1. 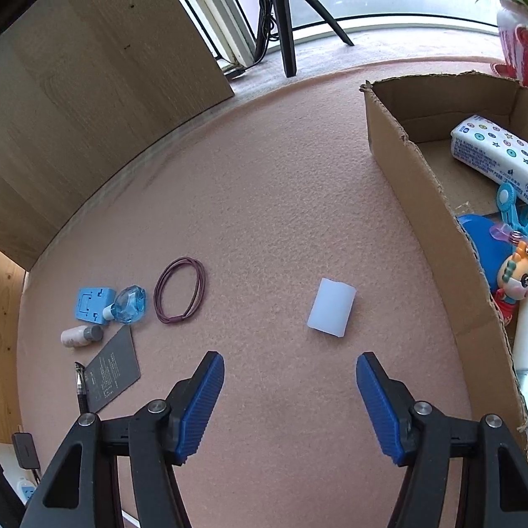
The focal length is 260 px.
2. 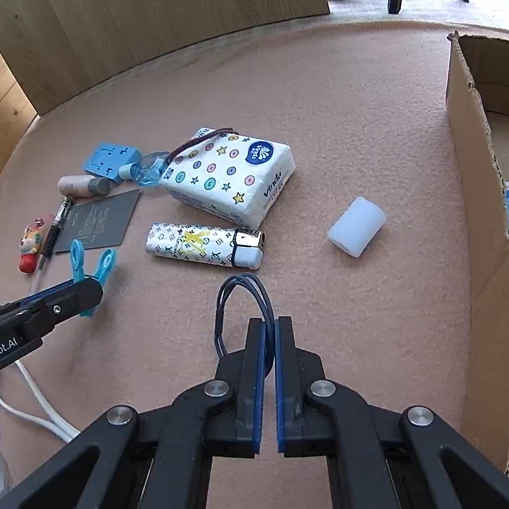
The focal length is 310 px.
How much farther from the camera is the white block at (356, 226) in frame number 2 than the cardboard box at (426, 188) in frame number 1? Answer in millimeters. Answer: 61 mm.
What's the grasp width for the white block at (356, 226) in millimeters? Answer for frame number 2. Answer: 21 mm.
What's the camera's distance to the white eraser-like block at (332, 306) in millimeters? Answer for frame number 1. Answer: 141 mm.
